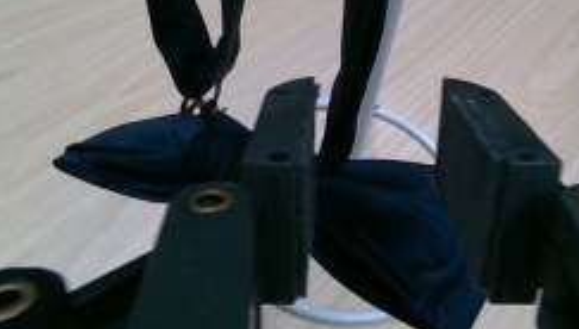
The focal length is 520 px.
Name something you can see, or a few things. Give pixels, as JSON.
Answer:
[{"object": "dark blue fabric pouch", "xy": [387, 244]}]

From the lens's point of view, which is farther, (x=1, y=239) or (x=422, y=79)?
(x=422, y=79)

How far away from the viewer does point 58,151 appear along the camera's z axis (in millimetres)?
292

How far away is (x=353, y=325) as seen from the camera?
0.815ft

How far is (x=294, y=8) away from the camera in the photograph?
371 mm

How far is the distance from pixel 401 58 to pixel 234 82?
0.116 m

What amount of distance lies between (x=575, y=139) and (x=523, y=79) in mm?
56

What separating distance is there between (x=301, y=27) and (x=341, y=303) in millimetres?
196

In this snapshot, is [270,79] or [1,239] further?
[270,79]

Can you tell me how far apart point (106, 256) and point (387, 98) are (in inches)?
7.29

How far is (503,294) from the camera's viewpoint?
8.2 centimetres

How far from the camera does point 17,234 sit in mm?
264

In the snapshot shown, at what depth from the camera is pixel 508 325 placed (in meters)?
0.253

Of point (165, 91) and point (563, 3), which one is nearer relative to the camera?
point (165, 91)

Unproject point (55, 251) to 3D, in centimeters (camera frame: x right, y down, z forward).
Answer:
(-10.9, 4.0, 26.1)

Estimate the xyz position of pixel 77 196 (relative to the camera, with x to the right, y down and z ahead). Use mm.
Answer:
(-107, 16, 277)

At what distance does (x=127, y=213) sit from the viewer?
273 mm

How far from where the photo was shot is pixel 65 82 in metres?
0.319
